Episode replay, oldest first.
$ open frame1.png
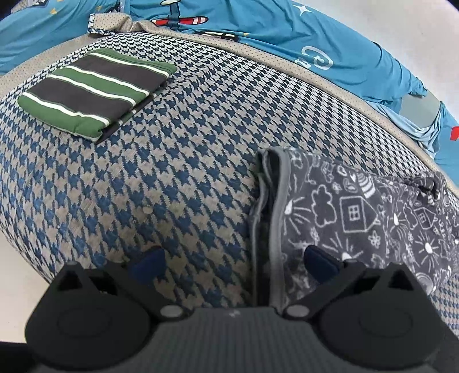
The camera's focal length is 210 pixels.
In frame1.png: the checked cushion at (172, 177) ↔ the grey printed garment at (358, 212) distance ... 0.19 m
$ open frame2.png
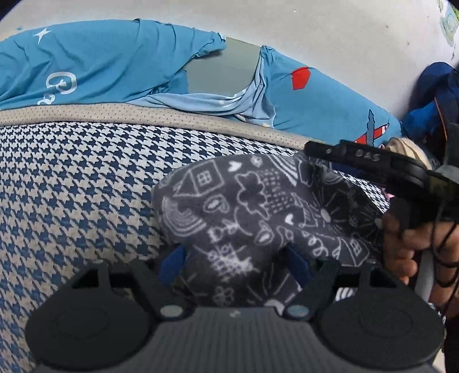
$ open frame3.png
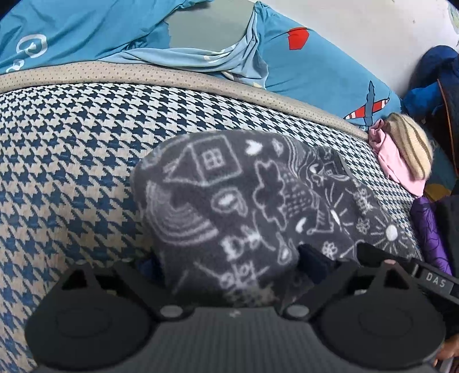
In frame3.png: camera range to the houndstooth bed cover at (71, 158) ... 0.16 m
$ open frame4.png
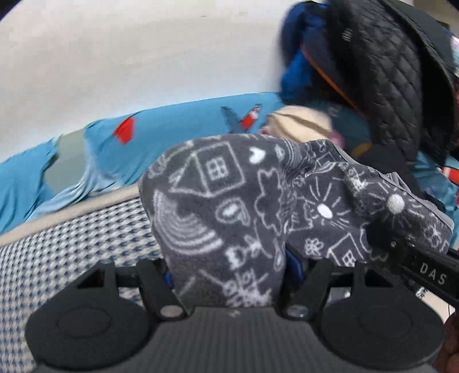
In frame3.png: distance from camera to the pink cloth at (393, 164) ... 0.42 m
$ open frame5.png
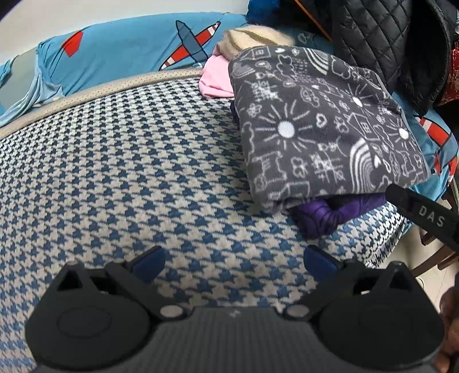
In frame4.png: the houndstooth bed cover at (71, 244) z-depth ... 0.33 m
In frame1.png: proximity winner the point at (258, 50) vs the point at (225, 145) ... The point at (225, 145)
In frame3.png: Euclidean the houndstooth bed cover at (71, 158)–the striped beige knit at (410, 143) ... 0.66 m
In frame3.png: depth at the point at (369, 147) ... 0.47 m
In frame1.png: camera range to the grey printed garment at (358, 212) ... 0.20 m
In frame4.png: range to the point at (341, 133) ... 0.52 m
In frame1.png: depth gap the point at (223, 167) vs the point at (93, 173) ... 0.05 m
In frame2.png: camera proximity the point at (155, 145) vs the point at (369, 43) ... The point at (155, 145)
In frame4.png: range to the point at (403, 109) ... 0.31 m
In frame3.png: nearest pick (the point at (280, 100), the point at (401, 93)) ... The point at (280, 100)
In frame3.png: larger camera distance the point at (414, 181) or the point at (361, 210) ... The point at (414, 181)
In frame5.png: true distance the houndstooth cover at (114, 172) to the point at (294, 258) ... 0.25 m
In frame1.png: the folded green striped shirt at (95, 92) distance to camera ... 0.21 m
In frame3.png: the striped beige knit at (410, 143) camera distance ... 0.40 m
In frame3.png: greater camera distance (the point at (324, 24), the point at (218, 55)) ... The point at (324, 24)
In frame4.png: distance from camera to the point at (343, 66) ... 0.41 m
